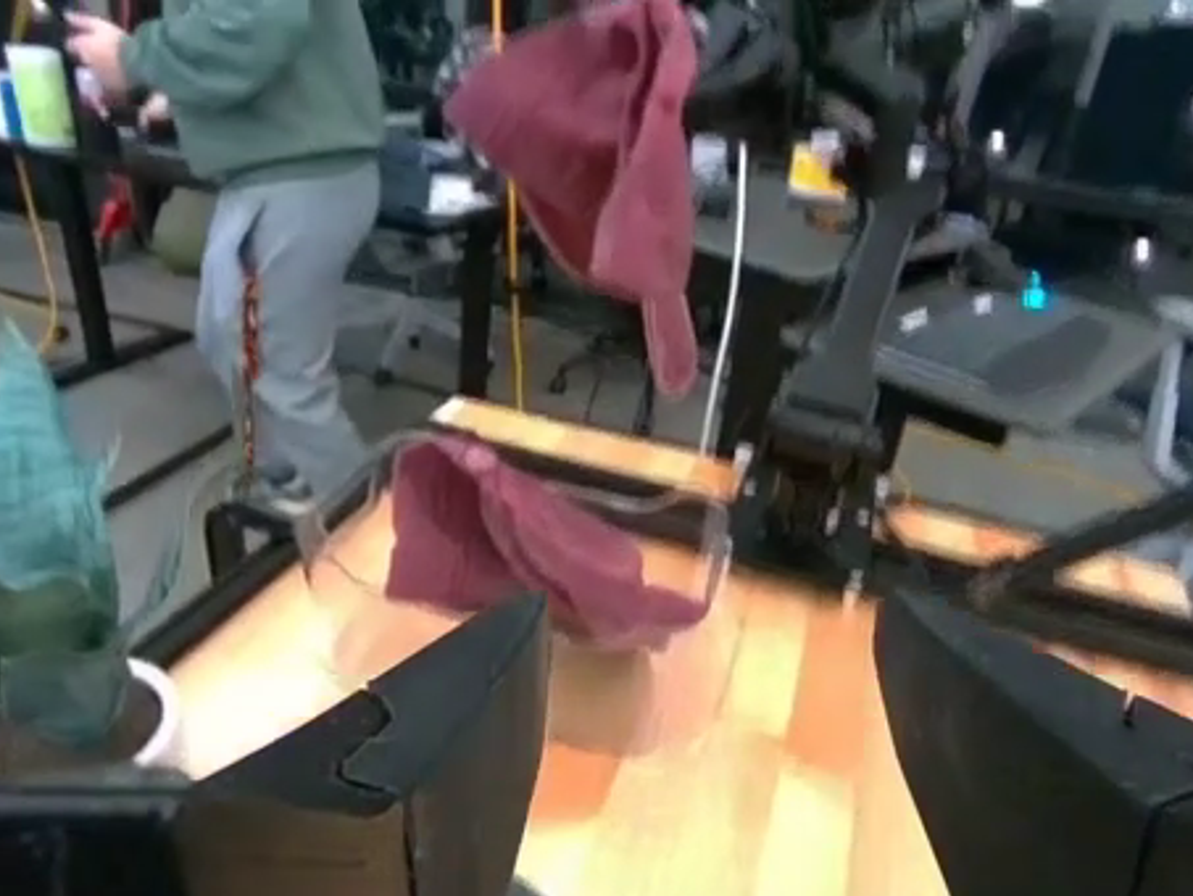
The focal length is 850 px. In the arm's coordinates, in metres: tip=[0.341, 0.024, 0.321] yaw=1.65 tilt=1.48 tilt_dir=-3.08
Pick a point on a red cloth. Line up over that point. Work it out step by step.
Red cloth: pixel (562, 109)
Spot straight below the gripper: below the picture
Offset right in the picture ≈ -0.047 m
Offset up in the picture ≈ 0.361 m
Picture right, in the arm's axes = (cos(yaw), sin(yaw)) = (cos(1.65), sin(1.65)) = (-0.079, 0.997)
Picture up, in the arm's axes = (-sin(yaw), cos(yaw)) = (-0.997, -0.079)
Move = offset right * picture right + offset up * picture up = -0.047 * (-0.079, 0.997) + 0.361 * (-0.997, -0.079) = (-0.356, -0.075) m
New position = tip + move = (0.341, 0.024) + (-0.356, -0.075) = (-0.015, -0.051) m
Distance to move = sqrt((-0.356)^2 + (-0.075)^2) = 0.364 m
Lined up to begin with (within 0.02 m)? 0.364 >= 0.02, so no
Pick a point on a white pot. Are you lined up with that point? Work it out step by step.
White pot: pixel (156, 752)
Spot straight below the gripper: below the picture
Offset right in the picture ≈ -0.189 m
Offset up in the picture ≈ 0.214 m
Picture right, in the arm's axes = (cos(yaw), sin(yaw)) = (cos(1.65), sin(1.65)) = (-0.079, 0.997)
Picture up, in the arm's axes = (-sin(yaw), cos(yaw)) = (-0.997, -0.079)
Move = offset right * picture right + offset up * picture up = -0.189 * (-0.079, 0.997) + 0.214 * (-0.997, -0.079) = (-0.198, -0.205) m
New position = tip + move = (0.341, 0.024) + (-0.198, -0.205) = (0.143, -0.181) m
Distance to move = sqrt((-0.198)^2 + (-0.205)^2) = 0.285 m
Lined up (within 0.02 m)? 0.285 >= 0.02, so no
